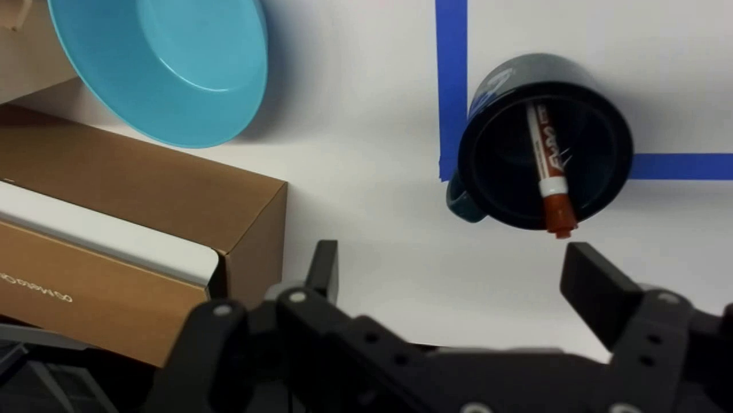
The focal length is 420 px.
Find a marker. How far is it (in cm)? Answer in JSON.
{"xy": [551, 151], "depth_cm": 28.2}
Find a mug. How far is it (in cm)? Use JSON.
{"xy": [501, 151], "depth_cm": 34.9}
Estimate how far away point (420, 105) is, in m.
0.360
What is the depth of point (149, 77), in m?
0.381
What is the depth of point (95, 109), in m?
0.447
